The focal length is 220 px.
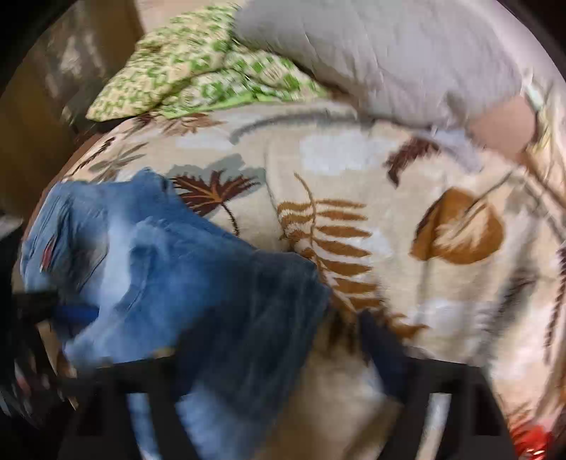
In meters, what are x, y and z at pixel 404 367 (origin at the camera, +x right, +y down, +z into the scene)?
(0.045, 0.046, 0.066)

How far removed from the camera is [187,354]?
2.75 inches

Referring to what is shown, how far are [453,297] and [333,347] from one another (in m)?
0.108

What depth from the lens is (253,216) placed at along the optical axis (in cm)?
20.2

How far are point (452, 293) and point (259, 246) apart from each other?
17.3 cm

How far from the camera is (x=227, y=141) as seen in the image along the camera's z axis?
26.8cm

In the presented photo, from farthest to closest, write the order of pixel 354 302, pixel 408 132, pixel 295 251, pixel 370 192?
1. pixel 408 132
2. pixel 370 192
3. pixel 295 251
4. pixel 354 302

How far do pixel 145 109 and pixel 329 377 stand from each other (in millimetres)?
588

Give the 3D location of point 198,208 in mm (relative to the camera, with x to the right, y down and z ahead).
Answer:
(-92, -43, 213)

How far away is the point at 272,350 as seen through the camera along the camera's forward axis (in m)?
0.110

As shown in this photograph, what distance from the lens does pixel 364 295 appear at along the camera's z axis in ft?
0.514

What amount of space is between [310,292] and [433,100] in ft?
0.954

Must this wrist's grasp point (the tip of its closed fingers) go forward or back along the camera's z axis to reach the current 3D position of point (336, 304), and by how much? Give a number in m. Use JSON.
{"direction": "forward", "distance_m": 0.026}

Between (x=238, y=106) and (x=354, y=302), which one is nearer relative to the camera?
(x=354, y=302)

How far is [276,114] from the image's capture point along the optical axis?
0.962 ft

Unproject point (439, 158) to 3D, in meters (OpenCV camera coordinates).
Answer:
(0.206, -0.122, 0.220)

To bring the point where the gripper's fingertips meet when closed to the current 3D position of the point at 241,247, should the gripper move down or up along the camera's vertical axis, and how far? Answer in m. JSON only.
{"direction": "up", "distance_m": 0.037}

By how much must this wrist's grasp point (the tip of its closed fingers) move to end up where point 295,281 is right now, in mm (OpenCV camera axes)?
(4, -17, 4)

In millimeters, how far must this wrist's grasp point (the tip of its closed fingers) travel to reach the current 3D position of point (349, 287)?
58

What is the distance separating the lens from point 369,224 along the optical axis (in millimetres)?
188

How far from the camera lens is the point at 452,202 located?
0.187 m

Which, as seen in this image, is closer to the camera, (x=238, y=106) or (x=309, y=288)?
(x=309, y=288)

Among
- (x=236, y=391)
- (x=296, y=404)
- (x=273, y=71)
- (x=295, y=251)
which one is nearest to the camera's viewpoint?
(x=236, y=391)

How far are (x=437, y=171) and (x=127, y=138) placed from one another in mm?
562

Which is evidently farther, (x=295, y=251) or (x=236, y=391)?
(x=295, y=251)

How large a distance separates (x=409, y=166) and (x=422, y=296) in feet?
0.525

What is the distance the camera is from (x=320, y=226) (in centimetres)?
19.2
